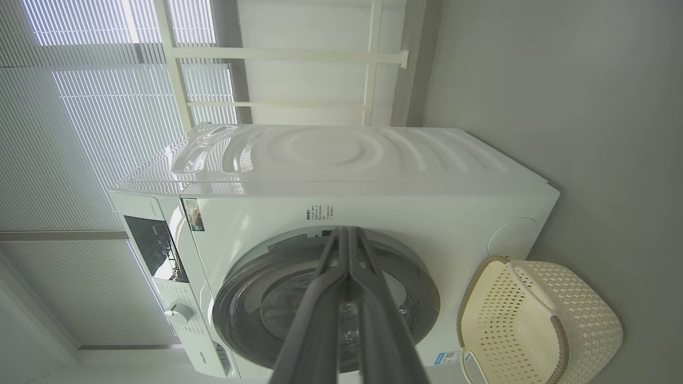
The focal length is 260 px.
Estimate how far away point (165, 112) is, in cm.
149.0
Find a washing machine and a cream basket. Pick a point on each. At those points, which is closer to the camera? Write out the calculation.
Washing machine: at (374, 175), depth ≈ 52.9 cm
Cream basket: at (533, 325), depth ≈ 59.3 cm
Depths: 52.9 < 59.3
Closer to the camera: washing machine
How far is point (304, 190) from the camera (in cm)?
46.7
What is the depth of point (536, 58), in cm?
57.2
